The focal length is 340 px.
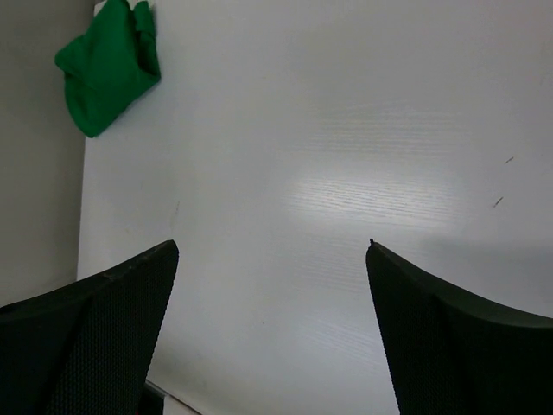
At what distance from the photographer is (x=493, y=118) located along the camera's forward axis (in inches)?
11.63

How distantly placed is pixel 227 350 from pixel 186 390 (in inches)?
4.70

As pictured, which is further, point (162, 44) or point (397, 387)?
point (162, 44)

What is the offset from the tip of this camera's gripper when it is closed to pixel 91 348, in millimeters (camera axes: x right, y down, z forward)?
(-43, 17, -65)

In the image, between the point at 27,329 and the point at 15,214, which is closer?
the point at 27,329

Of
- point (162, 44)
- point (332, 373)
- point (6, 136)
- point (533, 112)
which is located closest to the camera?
point (533, 112)

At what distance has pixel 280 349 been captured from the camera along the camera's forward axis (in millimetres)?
419

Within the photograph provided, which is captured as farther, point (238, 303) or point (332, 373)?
point (238, 303)

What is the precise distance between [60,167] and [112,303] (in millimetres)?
776

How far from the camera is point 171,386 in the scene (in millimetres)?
536

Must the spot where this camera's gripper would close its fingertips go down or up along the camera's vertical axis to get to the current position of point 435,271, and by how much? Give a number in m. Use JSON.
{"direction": "down", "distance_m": 0.044}

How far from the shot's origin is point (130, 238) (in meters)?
0.612

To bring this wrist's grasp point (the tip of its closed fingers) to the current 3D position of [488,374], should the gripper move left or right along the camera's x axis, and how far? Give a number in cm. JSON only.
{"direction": "right", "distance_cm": 4.3}

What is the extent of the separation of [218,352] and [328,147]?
0.324 metres

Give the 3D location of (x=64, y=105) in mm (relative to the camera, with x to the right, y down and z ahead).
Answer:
(-477, -217, 727)

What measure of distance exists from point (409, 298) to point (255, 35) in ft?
1.459

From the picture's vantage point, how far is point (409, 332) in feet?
0.324

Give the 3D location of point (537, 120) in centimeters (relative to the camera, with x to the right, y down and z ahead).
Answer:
(21.0, -7.0, 27.8)

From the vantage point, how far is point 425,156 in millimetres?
327

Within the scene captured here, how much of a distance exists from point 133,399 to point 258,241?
334 millimetres

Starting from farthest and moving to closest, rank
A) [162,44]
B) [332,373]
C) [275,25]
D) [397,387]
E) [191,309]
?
[162,44], [191,309], [275,25], [332,373], [397,387]

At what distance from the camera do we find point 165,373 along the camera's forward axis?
54.6 cm

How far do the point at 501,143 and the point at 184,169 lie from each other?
16.45 inches

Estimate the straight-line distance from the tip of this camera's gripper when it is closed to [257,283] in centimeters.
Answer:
30.4

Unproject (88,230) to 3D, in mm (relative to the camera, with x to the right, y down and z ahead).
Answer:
(-407, 53, 701)

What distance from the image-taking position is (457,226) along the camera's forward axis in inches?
12.21

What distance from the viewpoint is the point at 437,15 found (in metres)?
0.324
